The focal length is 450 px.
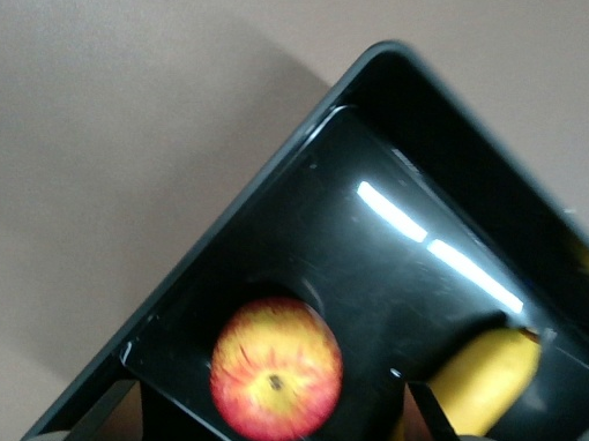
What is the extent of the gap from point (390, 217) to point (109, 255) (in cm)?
17.6

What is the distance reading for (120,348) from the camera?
8.24 inches

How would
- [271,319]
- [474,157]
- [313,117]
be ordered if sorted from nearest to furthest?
[313,117], [474,157], [271,319]

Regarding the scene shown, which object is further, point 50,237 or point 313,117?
point 50,237

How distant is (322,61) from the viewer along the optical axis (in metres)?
0.27

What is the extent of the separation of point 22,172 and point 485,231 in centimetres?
28.3

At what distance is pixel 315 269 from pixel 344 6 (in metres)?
0.16

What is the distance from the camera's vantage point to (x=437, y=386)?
0.28 metres

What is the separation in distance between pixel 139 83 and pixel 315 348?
0.589 feet

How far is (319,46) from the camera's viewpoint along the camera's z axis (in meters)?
0.27

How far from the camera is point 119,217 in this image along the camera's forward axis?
27.2 cm

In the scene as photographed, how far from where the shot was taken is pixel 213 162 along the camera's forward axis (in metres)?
0.27

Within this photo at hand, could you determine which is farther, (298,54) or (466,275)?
(466,275)

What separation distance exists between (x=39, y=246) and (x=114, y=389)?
0.17 meters

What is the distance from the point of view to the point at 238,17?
0.853ft

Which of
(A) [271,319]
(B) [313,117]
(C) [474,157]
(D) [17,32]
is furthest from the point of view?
(D) [17,32]

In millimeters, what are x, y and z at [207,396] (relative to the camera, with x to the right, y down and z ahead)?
(-57, 116, 290)

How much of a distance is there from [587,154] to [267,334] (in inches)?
9.12

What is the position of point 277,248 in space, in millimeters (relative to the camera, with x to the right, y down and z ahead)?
(-10, 18, 279)

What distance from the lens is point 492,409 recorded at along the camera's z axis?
0.863 ft

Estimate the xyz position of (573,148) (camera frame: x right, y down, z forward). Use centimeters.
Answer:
(17.7, -4.6, 28.2)

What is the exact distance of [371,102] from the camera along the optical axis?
0.25 meters
